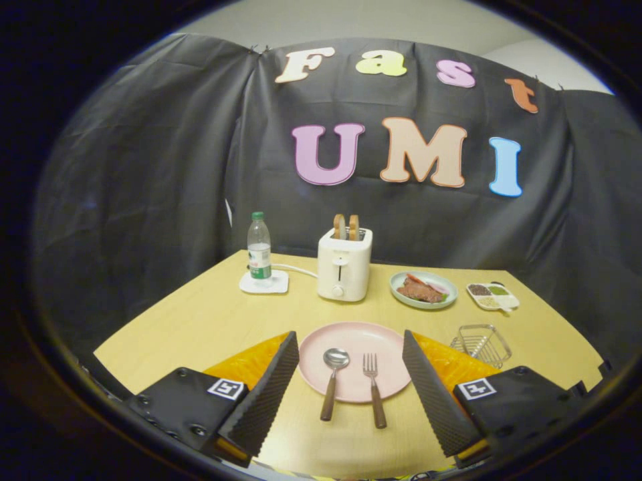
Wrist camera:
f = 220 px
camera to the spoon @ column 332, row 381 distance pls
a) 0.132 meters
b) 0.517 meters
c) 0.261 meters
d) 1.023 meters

c) 0.261 meters

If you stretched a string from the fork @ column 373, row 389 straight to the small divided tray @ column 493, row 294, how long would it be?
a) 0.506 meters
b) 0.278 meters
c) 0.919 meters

a) 0.506 meters

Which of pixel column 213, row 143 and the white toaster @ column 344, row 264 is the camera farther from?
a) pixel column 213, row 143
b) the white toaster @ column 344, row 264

a) pixel column 213, row 143

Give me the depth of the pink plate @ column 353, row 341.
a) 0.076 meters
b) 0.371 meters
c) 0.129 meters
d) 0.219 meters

b) 0.371 meters

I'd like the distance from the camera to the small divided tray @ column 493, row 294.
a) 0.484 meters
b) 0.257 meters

a) 0.484 meters

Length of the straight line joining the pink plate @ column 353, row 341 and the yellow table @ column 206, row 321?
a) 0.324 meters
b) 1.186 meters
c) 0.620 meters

a) 0.324 meters

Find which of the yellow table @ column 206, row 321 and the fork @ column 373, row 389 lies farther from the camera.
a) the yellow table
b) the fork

a) the yellow table

